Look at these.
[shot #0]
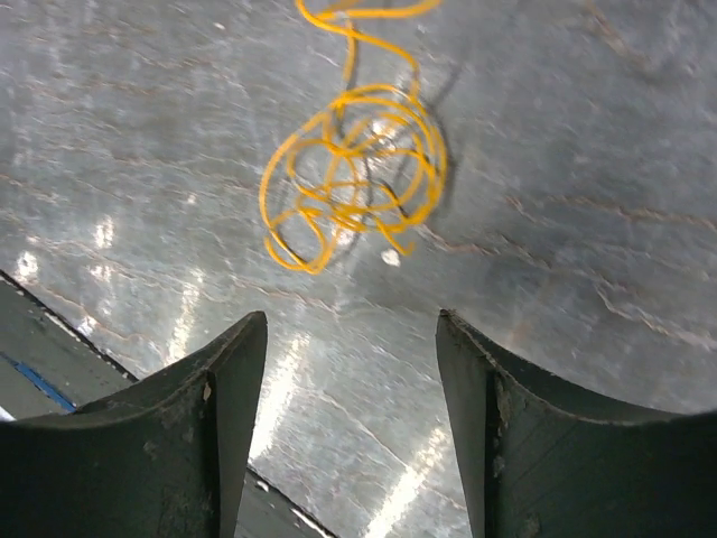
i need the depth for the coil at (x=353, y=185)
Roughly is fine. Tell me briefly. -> It's about 17 cm away.
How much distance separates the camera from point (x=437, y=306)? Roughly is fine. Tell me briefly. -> It's roughly 17 cm from the lens.
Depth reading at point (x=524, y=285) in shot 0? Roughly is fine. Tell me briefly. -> Depth: 15 cm.
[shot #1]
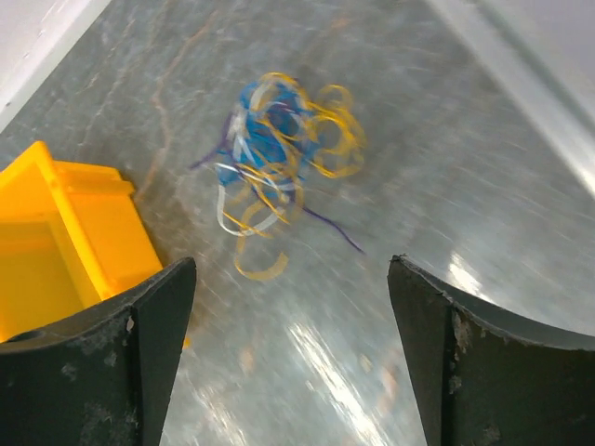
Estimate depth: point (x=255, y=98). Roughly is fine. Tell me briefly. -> 28 cm or so.
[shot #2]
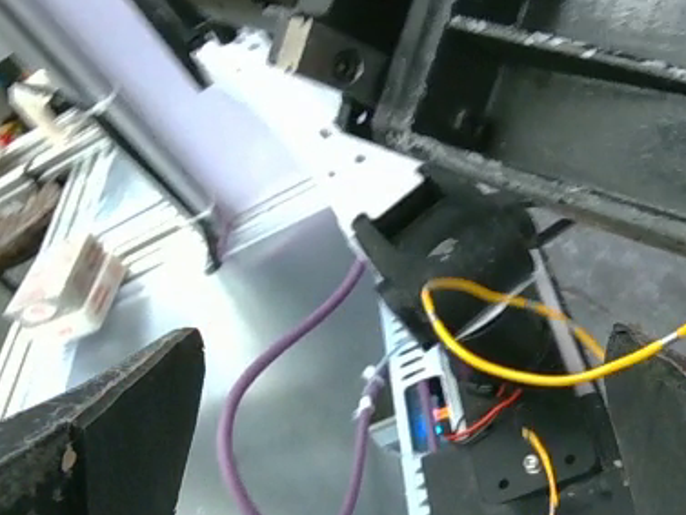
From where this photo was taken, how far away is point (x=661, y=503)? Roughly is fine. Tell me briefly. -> I'd say 11 cm.
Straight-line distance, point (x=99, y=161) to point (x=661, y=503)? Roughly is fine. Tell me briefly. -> It's about 105 cm.
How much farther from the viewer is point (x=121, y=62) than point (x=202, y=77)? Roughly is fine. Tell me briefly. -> Around 13 cm, I think.
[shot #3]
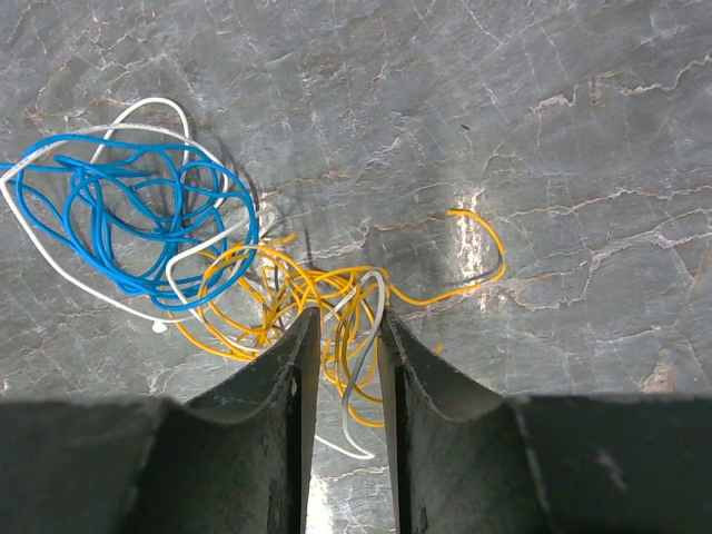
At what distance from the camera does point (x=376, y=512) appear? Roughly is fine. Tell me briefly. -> The camera is 21 cm from point (x=376, y=512).
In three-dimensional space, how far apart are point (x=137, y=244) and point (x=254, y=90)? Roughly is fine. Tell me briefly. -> Close to 9 cm.
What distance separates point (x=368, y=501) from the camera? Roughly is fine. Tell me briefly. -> I'd estimate 21 cm.
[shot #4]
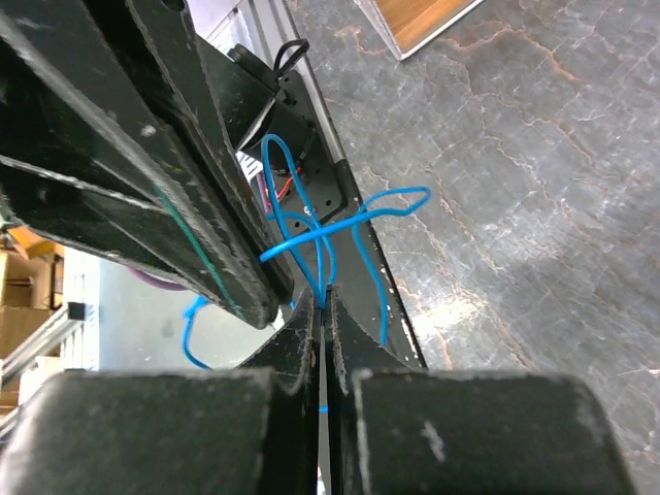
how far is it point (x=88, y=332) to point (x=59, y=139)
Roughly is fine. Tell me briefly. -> Somewhere around 63 cm.
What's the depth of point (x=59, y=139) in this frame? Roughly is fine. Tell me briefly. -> Around 10 cm.
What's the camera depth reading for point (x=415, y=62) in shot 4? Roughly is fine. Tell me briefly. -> Approximately 37 cm.
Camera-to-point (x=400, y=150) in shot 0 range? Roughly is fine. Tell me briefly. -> It's roughly 15 cm from the lens.
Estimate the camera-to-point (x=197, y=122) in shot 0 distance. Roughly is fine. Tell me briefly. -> 19 cm from the camera.
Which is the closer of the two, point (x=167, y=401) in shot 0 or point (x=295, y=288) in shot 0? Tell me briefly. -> Point (x=167, y=401) in shot 0 is nearer the lens.
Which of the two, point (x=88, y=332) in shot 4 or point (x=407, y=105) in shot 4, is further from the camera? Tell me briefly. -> point (x=88, y=332) in shot 4
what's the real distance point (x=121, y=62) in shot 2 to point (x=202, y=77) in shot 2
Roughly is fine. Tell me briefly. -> I'd say 16 cm.
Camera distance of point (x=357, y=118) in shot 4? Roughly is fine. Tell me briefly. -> Looks like 40 cm.
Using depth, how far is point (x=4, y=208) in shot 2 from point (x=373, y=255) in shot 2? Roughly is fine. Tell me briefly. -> Around 99 cm, point to point.
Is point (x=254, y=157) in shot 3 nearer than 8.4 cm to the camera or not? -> nope
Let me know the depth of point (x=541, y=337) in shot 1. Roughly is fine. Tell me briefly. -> Estimated at 7 cm.
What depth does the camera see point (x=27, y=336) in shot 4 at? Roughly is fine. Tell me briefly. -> 191 cm or so.
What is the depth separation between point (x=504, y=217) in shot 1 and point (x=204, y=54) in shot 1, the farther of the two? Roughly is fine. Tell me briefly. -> That's about 6 cm.
